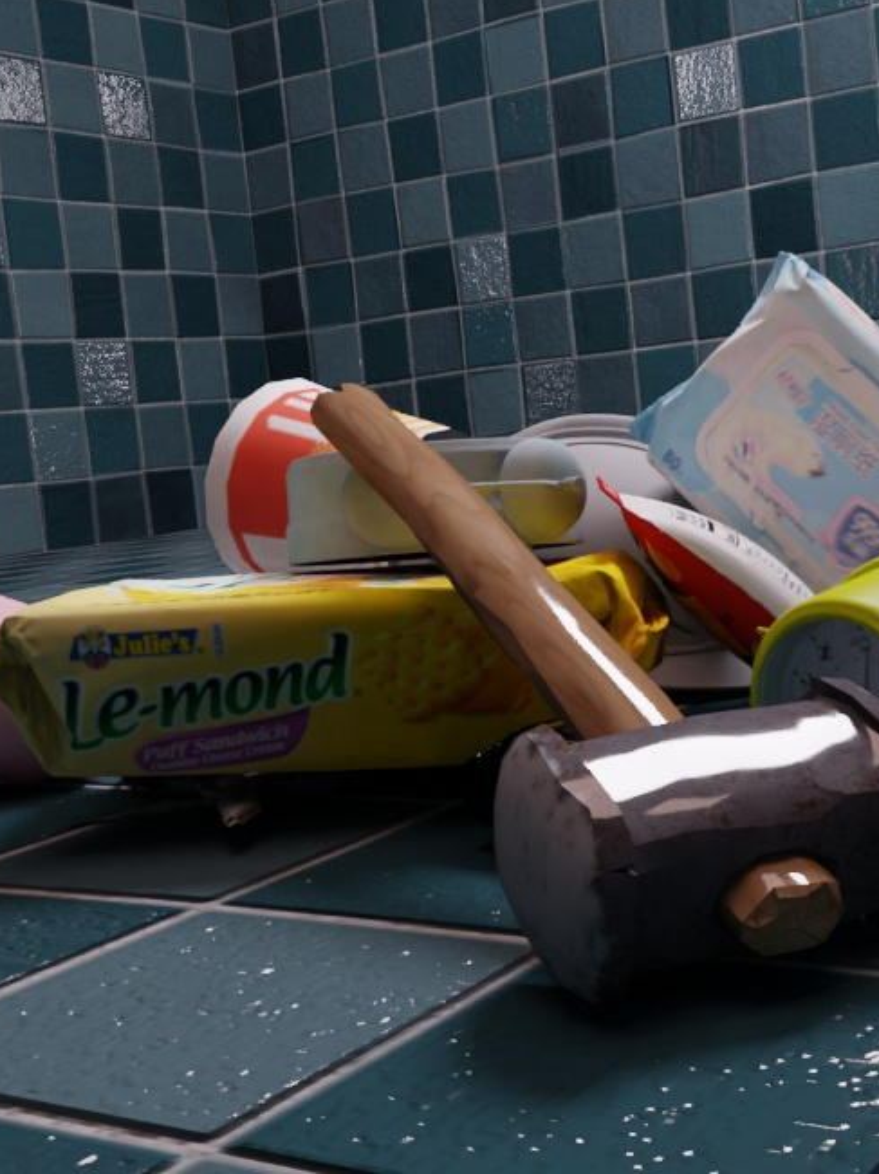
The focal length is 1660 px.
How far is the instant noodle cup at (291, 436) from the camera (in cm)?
93.8
